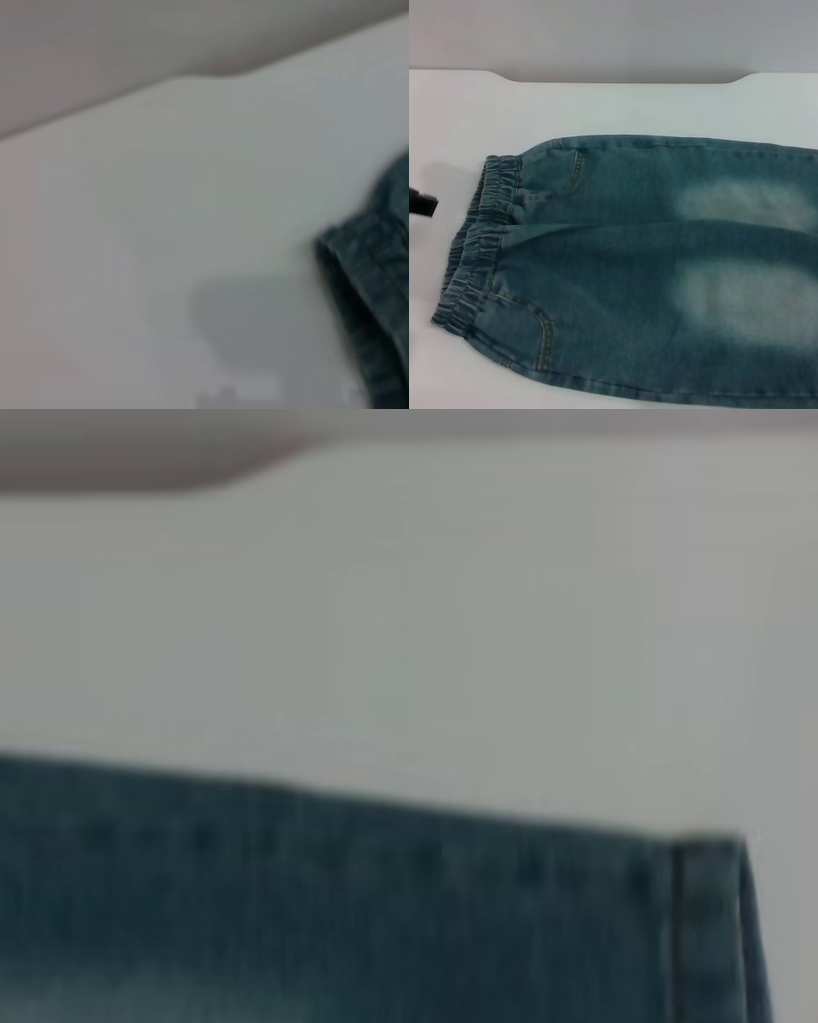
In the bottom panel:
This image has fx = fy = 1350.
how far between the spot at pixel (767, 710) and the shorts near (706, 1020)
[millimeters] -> About 100 millimeters.
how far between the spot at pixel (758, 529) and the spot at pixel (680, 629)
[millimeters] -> About 50 millimeters.
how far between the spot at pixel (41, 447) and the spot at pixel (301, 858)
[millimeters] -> About 207 millimeters.
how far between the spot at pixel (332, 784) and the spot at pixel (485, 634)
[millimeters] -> About 71 millimeters.
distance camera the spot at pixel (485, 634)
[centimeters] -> Depth: 42.0 centimeters.
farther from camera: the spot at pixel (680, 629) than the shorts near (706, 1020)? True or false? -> True
